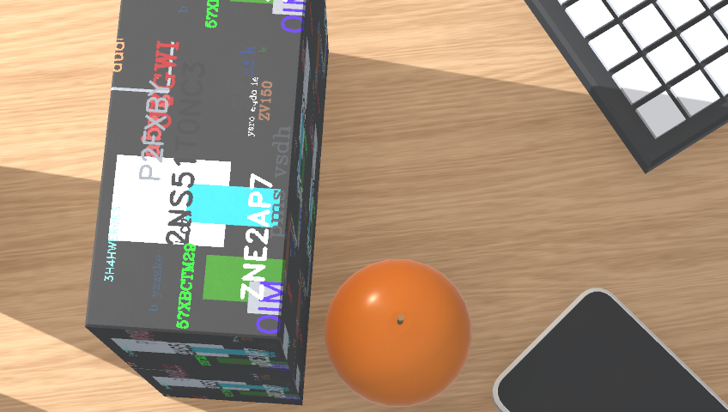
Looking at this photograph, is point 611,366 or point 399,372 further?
point 611,366

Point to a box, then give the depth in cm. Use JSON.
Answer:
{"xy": [211, 196], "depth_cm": 47.2}

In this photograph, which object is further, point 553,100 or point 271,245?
point 553,100

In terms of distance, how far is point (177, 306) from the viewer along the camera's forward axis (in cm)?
46.3

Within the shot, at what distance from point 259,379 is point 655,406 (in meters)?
0.18

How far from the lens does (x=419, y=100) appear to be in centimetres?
68.5

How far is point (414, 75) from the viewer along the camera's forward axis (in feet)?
2.26

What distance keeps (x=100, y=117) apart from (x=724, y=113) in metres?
0.29

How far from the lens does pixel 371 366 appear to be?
604 mm

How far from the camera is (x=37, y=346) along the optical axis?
657 millimetres

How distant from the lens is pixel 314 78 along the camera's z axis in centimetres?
57.7

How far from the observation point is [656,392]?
0.65 m

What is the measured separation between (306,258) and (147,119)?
0.15 metres

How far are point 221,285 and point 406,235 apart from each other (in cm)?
21.5

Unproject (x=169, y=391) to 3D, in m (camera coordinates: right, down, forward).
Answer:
(-0.083, 0.080, 0.632)

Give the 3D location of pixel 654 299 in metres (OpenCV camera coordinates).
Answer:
(0.131, 0.042, 0.663)

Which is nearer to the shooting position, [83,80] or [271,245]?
[271,245]

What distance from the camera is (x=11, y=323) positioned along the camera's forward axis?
660 millimetres
